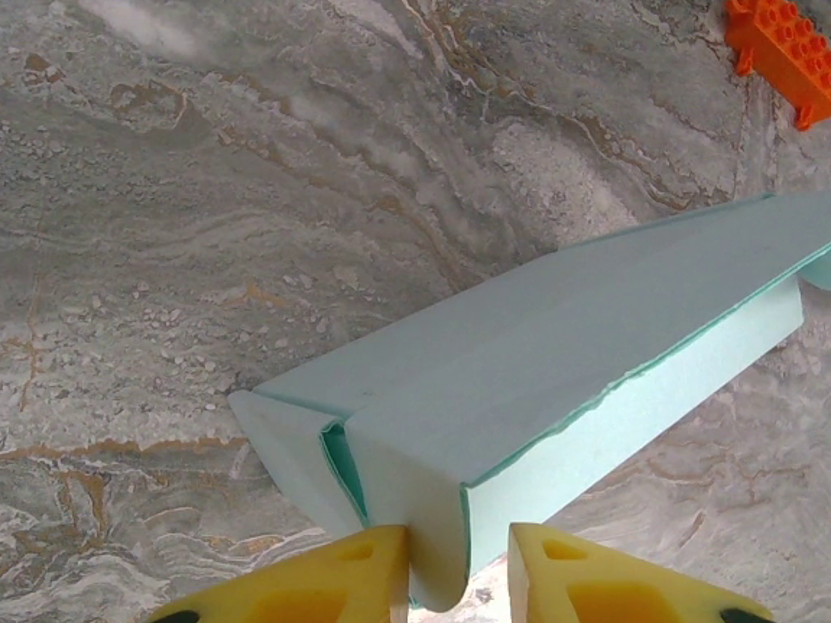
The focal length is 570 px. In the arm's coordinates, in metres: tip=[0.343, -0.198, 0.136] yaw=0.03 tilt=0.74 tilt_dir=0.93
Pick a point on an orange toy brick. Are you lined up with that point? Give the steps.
Orange toy brick: at (792, 61)
Going straight down, the gripper lands at: (457, 556)
Offset right in the picture ≈ 0.281 m
Offset up in the picture ≈ 0.225 m
Picture right, in the arm's axes = (cos(yaw), sin(yaw)) = (cos(0.03), sin(0.03)) = (1.000, 0.030)
Picture up, in the arm's axes = (-sin(yaw), cos(yaw)) = (-0.030, 1.000)
Move = offset right · picture right + offset up · picture up = 0.281 · (1.000, 0.030) + 0.225 · (-0.030, 1.000) = (0.274, 0.233) m
New position = tip + move = (0.343, -0.198) + (0.274, 0.233) = (0.617, 0.035) m
Length of the move = √(0.274² + 0.233²) = 0.360 m
Lined up (within 0.02 m)? 0.360 ≥ 0.02, so no
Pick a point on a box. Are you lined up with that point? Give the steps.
Box: at (558, 359)
Going straight down, the gripper lands at: (457, 556)
Offset right in the picture ≈ 0.021 m
Offset up in the picture ≈ 0.033 m
Picture right, in the arm's axes = (cos(yaw), sin(yaw)) = (cos(0.03), sin(0.03)) = (1.000, 0.030)
Picture up, in the arm's axes = (-sin(yaw), cos(yaw)) = (-0.030, 1.000)
Move = offset right · picture right + offset up · picture up = 0.021 · (1.000, 0.030) + 0.033 · (-0.030, 1.000) = (0.020, 0.034) m
New position = tip + move = (0.343, -0.198) + (0.020, 0.034) = (0.363, -0.164) m
Length of the move = √(0.020² + 0.034²) = 0.039 m
Lined up (within 0.02 m)? 0.039 ≥ 0.02, so no
